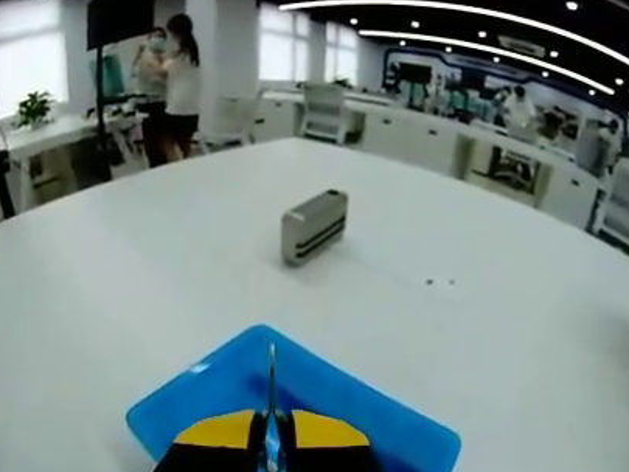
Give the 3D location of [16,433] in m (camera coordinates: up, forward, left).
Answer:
(-0.154, 0.139, 0.226)

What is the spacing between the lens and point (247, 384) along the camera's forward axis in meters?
0.23

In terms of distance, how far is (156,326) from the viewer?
283mm

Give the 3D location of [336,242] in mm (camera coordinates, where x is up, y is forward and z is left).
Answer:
(-10, 465, -31)

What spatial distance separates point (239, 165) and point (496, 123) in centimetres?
490.6

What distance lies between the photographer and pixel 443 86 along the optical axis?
4.82 m

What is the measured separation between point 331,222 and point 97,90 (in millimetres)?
1695

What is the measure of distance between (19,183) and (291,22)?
5301mm

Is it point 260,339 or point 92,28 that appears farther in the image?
point 92,28

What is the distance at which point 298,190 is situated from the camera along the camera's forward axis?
64.5 cm

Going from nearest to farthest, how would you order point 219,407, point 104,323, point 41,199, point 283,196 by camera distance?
point 219,407 → point 104,323 → point 283,196 → point 41,199

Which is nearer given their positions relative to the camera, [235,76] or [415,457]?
[415,457]

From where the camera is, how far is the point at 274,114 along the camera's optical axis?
3.21 m

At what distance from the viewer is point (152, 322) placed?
28.7cm

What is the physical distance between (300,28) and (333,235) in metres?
6.10

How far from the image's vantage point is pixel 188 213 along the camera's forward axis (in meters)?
0.51

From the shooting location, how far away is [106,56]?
1.30 meters

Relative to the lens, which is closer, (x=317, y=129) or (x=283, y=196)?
(x=283, y=196)

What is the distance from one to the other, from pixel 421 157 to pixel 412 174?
178.2 centimetres

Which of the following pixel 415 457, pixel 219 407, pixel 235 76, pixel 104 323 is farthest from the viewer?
pixel 235 76

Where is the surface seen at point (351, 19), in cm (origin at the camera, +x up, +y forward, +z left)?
(428.9, 549.6, -88.3)

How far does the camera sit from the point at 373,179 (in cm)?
75.7

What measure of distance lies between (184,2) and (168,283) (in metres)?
5.19
